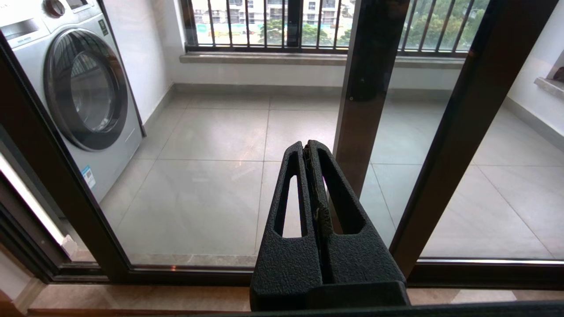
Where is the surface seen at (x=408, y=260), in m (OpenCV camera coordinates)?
(0.426, 0.351, 0.952)

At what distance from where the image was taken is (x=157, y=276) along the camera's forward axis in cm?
98.1

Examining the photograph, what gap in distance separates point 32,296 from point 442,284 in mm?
1413

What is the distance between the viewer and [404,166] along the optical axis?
27.00 inches

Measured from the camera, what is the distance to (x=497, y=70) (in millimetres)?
511

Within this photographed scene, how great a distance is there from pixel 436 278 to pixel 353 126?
0.754 m

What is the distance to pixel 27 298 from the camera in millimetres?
915

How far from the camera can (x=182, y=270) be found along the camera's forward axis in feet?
3.159

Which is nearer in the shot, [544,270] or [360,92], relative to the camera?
[360,92]

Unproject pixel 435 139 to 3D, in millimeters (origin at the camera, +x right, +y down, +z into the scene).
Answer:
(341, -37, 627)

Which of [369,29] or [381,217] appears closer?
[369,29]

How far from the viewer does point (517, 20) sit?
457mm

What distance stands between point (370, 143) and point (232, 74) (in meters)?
0.345

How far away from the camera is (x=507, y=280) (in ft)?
3.465

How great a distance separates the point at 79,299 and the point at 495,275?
145.5 cm

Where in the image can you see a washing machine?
(83, 92)

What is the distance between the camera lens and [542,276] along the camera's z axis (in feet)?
3.537

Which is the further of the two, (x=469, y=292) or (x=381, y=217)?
(x=469, y=292)
